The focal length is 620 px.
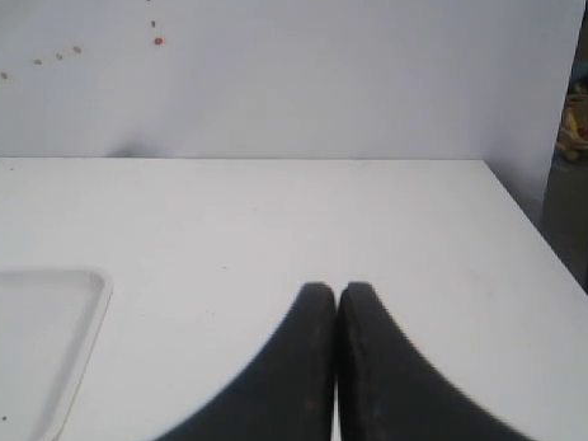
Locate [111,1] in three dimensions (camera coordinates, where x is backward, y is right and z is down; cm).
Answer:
(-63.8, -18.5, -22.2)

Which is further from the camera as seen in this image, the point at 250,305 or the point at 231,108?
the point at 231,108

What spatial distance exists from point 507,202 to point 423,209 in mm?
93

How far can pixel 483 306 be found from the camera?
478 mm

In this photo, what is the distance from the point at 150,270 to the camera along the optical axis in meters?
0.523

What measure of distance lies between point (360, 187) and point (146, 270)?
0.252 meters

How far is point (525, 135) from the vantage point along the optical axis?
718mm

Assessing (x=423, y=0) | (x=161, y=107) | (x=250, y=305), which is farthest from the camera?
(x=161, y=107)

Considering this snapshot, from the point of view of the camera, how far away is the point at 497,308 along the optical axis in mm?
478

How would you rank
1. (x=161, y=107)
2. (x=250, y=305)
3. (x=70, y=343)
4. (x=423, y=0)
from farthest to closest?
(x=161, y=107), (x=423, y=0), (x=250, y=305), (x=70, y=343)

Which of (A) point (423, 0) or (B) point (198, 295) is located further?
(A) point (423, 0)

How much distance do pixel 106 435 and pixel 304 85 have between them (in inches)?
17.00

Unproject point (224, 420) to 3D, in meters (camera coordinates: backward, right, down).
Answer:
(-0.072, -0.008, 0.022)

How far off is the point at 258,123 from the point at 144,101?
0.417 ft

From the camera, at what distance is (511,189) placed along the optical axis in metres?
0.757

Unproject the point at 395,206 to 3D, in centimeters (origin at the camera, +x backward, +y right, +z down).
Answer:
(-62.9, 10.3, -1.4)

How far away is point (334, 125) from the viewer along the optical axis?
0.712 meters

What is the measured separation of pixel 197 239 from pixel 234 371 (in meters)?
0.178

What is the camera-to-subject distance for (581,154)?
2.525 metres

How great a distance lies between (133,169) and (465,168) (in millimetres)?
376

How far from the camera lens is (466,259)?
1.769 ft

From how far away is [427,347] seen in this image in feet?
1.430
